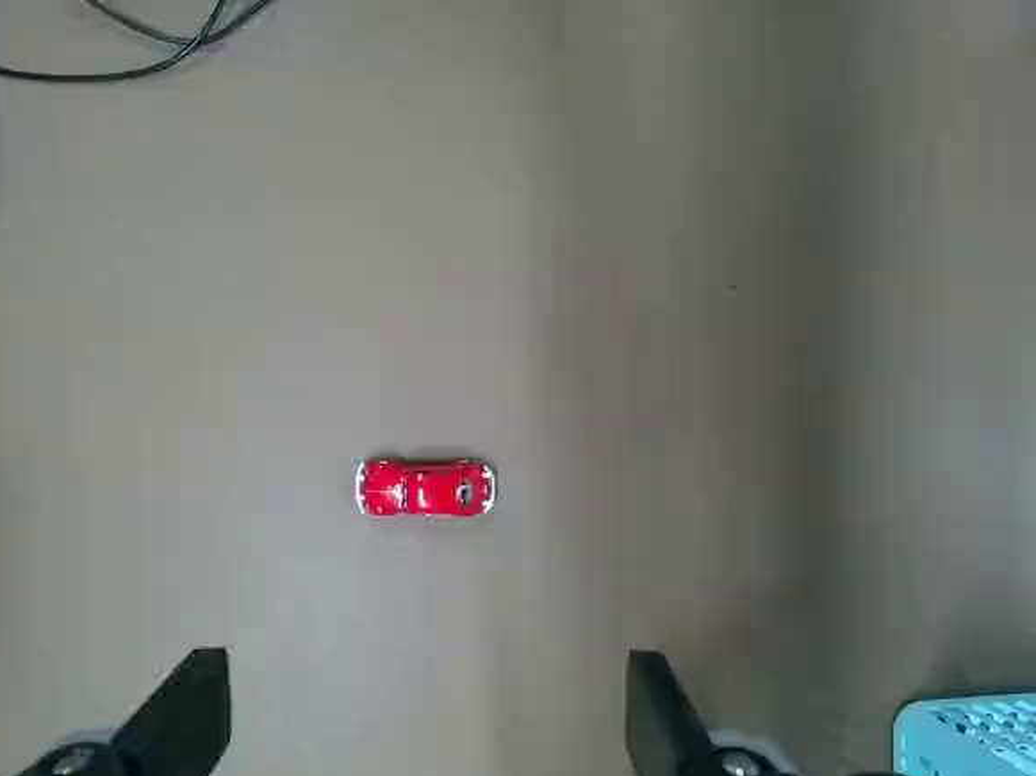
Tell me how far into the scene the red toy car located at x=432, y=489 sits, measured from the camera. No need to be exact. Maybe 58 centimeters.
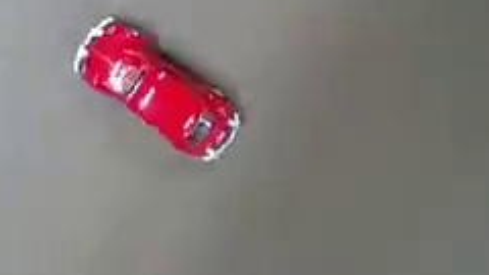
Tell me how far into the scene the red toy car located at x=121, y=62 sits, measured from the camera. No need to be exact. Maybe 51 centimeters.
